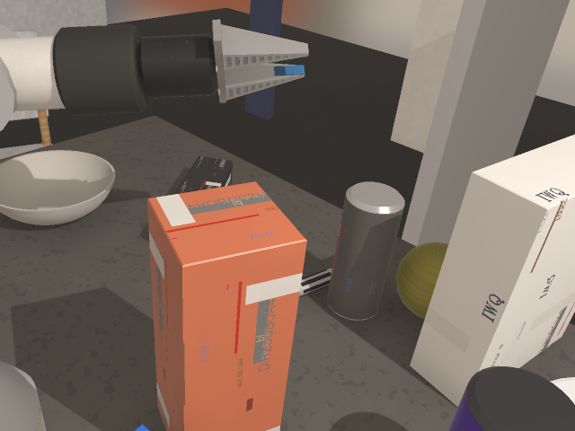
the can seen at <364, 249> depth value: 49 centimetres
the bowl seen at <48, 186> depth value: 68 centimetres
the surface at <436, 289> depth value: 44 centimetres
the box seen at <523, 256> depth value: 37 centimetres
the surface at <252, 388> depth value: 35 centimetres
